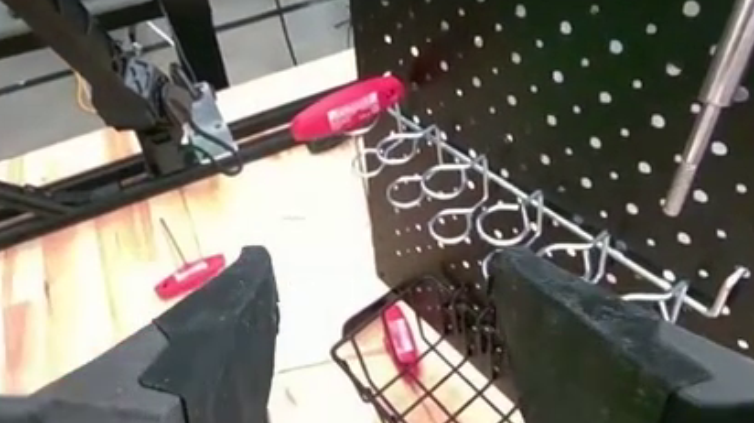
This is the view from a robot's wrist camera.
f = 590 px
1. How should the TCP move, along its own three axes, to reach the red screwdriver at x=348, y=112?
left 0.1 cm, down 4.1 cm, forward 26.2 cm
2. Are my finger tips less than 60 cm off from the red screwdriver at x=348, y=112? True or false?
true
